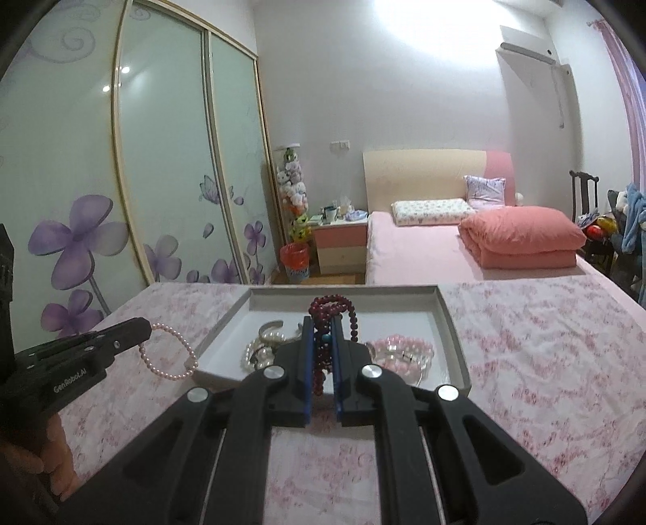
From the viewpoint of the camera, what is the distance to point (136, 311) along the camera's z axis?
0.47 meters

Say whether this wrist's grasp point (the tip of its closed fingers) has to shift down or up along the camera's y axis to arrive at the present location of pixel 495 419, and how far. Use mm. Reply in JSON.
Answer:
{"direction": "down", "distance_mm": 119}

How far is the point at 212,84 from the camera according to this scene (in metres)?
1.23

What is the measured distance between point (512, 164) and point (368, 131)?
4.831ft

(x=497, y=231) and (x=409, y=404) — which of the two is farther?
(x=497, y=231)

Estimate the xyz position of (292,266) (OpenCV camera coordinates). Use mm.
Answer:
(-251, 28, 2120)

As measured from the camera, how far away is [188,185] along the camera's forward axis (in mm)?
1233

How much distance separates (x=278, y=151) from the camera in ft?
6.95

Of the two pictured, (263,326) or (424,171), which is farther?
(424,171)

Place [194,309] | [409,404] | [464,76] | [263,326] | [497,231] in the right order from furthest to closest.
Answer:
1. [464,76]
2. [497,231]
3. [194,309]
4. [263,326]
5. [409,404]

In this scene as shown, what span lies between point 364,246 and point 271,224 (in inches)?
34.88

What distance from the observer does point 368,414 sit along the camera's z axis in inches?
2.58

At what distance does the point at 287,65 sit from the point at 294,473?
2713mm

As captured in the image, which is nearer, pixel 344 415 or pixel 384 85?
pixel 344 415

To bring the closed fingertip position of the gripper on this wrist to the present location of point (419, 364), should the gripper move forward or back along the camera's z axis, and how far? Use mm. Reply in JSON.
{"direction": "forward", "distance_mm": 118}

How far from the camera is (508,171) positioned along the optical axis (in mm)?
1720

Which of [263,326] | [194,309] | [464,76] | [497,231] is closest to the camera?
[263,326]

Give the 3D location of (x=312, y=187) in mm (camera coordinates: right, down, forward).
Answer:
(-86, -715, 2267)

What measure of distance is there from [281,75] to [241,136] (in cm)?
86.3

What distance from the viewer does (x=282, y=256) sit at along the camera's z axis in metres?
2.15

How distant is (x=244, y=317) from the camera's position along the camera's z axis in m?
0.41

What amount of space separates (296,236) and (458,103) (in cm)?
201.0

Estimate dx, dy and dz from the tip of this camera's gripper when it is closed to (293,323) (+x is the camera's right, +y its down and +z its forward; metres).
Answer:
(-0.046, 0.057, 0.250)

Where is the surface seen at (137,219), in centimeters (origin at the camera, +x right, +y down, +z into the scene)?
(-82.7, -20.0, 87.9)

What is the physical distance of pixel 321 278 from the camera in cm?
216.8

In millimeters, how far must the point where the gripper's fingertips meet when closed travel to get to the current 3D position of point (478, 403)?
204

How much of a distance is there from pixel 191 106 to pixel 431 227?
181.1 centimetres
